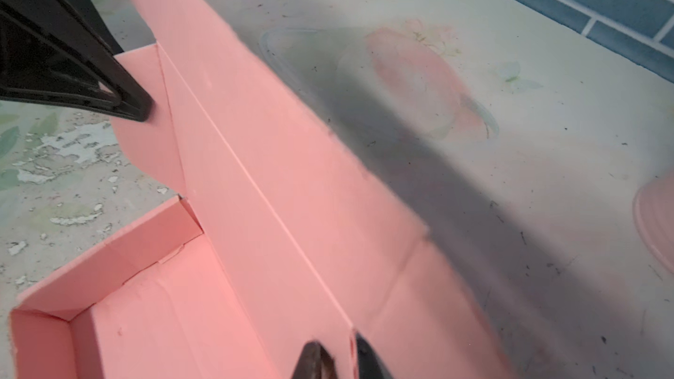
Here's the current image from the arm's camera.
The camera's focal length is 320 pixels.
For the next grasp on the pink box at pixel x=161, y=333, shift left or shift right? left
How far ahead of the fingertips is the pink box, measured along the gripper's pointing direction? 81 mm
